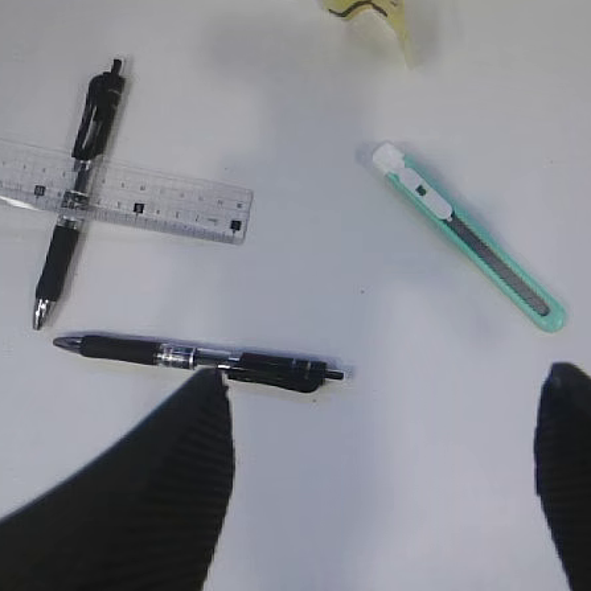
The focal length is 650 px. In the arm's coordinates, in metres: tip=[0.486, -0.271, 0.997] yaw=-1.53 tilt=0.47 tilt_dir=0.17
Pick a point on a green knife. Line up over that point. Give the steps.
Green knife: at (468, 234)
Going straight down, the gripper lands at: (400, 315)
Gap right in the image ≈ 0.035 m
Gap up in the image ≈ 0.041 m
Image right, in the arm's axes = (cos(yaw), sin(yaw)) = (cos(-1.53), sin(-1.53)) = (0.041, -0.999)
Image up, in the arm's axes = (-sin(yaw), cos(yaw)) = (0.999, 0.041)
Move = gap right × image right + gap up × image up = 0.035 × (0.041, -0.999) + 0.041 × (0.999, 0.041) = (0.042, -0.033) m
Goal = tip + move = (0.486, -0.271) + (0.042, -0.033) = (0.528, -0.304) m
Distance to move = √(0.042² + (-0.033)²) = 0.053 m
Lined up already (within 0.02 m)? 0.053 ≥ 0.02, so no
